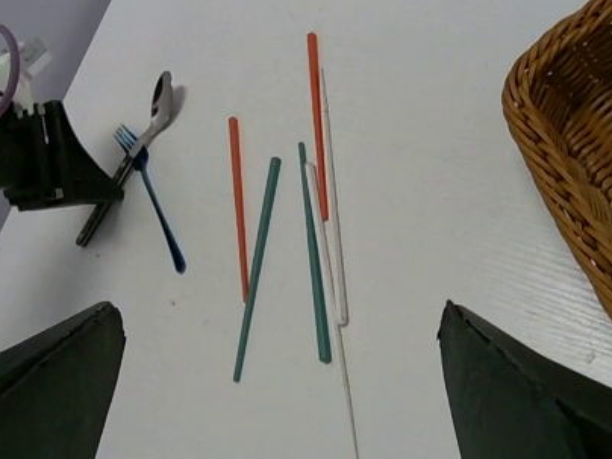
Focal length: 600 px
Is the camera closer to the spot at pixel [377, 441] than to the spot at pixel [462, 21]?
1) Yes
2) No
1
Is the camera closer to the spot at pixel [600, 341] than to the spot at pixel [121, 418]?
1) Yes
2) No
1
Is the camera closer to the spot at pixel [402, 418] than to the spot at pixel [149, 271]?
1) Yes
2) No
1
